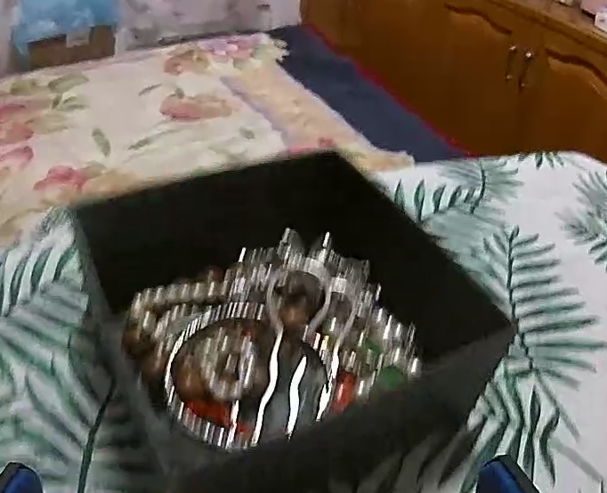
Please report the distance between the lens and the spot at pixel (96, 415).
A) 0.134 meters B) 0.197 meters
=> B
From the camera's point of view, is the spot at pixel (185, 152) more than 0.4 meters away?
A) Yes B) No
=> A
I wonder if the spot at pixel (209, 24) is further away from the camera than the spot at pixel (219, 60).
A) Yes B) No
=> A
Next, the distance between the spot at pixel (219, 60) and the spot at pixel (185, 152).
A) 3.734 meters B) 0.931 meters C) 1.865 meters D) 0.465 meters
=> D
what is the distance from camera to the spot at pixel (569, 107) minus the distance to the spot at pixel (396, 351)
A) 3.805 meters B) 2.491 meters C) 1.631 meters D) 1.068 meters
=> D
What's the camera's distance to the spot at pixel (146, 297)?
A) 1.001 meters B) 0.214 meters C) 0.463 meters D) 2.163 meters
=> B
